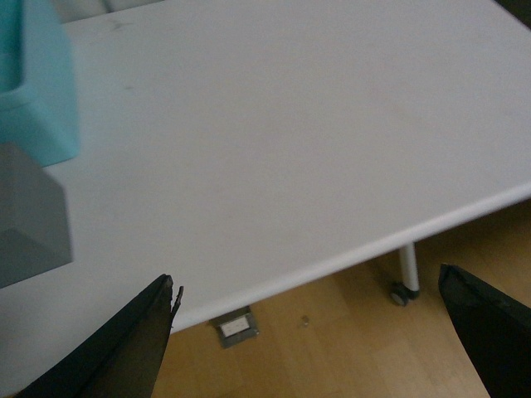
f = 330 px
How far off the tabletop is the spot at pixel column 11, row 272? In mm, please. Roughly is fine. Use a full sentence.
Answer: Measured up from the tabletop, the spot at pixel column 11, row 272 is at 23 mm.
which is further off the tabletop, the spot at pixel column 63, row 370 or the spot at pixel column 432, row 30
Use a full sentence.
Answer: The one that's higher is the spot at pixel column 63, row 370.
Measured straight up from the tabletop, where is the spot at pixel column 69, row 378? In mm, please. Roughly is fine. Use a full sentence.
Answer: Measured up from the tabletop, the spot at pixel column 69, row 378 is at 230 mm.
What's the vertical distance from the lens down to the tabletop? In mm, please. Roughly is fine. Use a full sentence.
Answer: The lens's height over the tabletop is 297 mm.
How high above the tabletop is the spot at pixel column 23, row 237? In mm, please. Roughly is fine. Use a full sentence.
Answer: The spot at pixel column 23, row 237 is 69 mm above the tabletop.
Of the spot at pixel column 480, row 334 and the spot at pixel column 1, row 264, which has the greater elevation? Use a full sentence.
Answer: The one that's higher is the spot at pixel column 480, row 334.
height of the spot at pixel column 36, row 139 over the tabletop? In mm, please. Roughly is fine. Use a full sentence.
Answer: Relative to the tabletop, the height of the spot at pixel column 36, row 139 is 48 mm.
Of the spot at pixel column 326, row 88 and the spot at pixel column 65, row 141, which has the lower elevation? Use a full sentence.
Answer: Of the spot at pixel column 326, row 88 and the spot at pixel column 65, row 141, the spot at pixel column 326, row 88 is lower.
